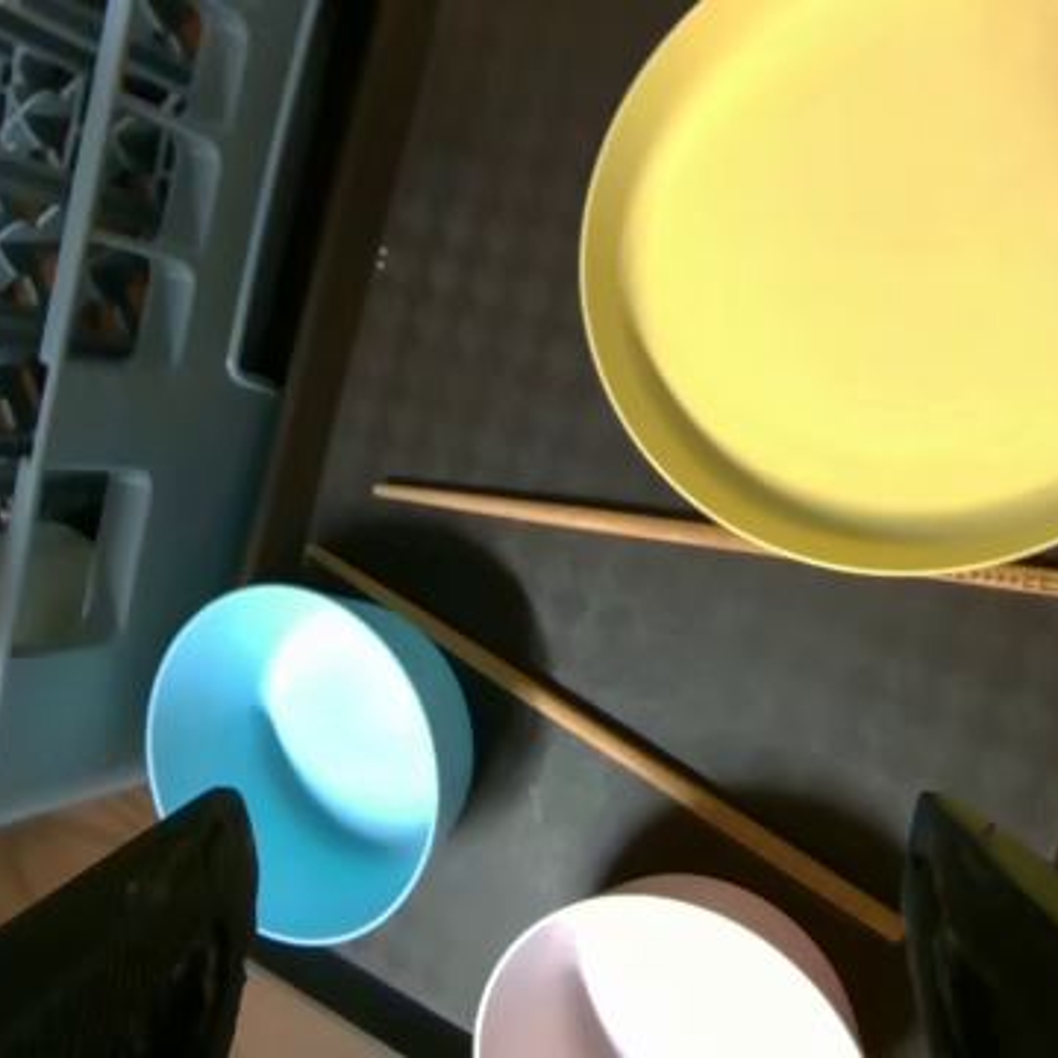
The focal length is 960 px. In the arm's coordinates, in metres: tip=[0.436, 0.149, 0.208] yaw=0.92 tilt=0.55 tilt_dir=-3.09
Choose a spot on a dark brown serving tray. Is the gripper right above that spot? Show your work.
Dark brown serving tray: pixel (847, 692)
Spot straight below the gripper: (828, 629)
Gap right in the image ≈ 0.005 m
Gap up in the image ≈ -0.019 m
Image right, in the arm's axes = (cos(yaw), sin(yaw)) = (cos(0.92), sin(0.92)) = (0.606, 0.796)
Image up, in the arm's axes = (-sin(yaw), cos(yaw)) = (-0.796, 0.606)
Move = gap right × image right + gap up × image up = 0.005 × (0.606, 0.796) + (-0.019) × (-0.796, 0.606) = (0.018, -0.008) m
New position = tip + move = (0.436, 0.149) + (0.018, -0.008) = (0.454, 0.141) m
Length of the move = √(0.018² + (-0.008)²) = 0.01970 m
Lined up (within 0.02 m)? 0.01970 < 0.02, so yes
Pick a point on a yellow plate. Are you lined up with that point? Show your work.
Yellow plate: pixel (944, 218)
Spot straight below the gripper: (828, 629)
Gap right in the image ≈ 0.032 m
Gap up in the image ≈ 0.120 m
Image right, in the arm's axes = (cos(yaw), sin(yaw)) = (cos(0.92), sin(0.92)) = (0.606, 0.796)
Image up, in the arm's axes = (-sin(yaw), cos(yaw)) = (-0.796, 0.606)
Move = gap right × image right + gap up × image up = 0.032 × (0.606, 0.796) + 0.120 × (-0.796, 0.606) = (-0.076, 0.098) m
New position = tip + move = (0.436, 0.149) + (-0.076, 0.098) = (0.360, 0.247) m
Length of the move = √((-0.076)² + 0.098²) = 0.124 m
Lined up (within 0.02 m)? 0.124 ≥ 0.02, so no
